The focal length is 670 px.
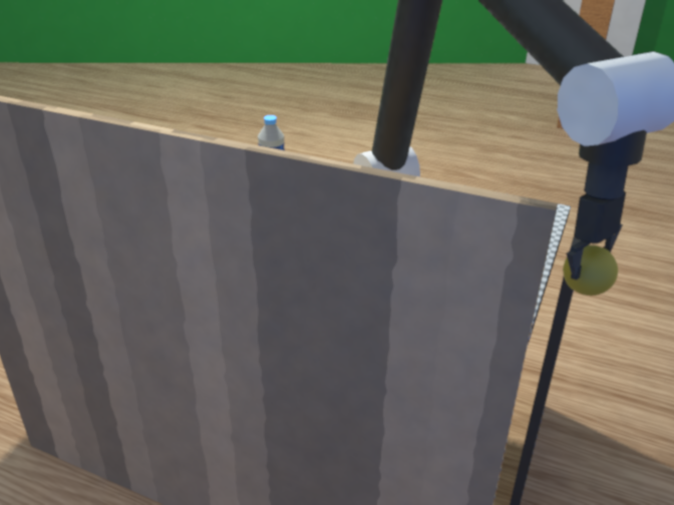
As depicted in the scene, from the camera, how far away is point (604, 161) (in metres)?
0.794

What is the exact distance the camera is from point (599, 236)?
0.838 metres

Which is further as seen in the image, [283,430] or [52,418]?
[52,418]

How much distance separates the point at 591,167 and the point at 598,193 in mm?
33

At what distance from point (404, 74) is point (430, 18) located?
10.3 centimetres

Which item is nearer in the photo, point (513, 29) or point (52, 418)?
point (513, 29)

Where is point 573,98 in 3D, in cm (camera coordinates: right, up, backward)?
(27.2, 17.8, -78.8)

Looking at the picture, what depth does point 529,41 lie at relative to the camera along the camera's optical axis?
2.790 feet

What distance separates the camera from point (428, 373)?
108.7 cm

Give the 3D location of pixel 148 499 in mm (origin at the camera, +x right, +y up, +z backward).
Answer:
(-473, -622, -1679)

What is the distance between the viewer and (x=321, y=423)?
4.131 ft

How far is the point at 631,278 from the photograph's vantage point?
99.42 inches

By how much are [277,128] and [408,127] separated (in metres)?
0.533

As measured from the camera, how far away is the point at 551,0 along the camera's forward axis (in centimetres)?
83.9

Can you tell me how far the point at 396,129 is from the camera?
4.019ft

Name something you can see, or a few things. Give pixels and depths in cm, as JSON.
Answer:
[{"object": "ball", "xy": [593, 272], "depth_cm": 86.1}]

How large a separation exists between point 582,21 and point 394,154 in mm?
490

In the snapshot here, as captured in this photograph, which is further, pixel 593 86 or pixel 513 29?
pixel 513 29
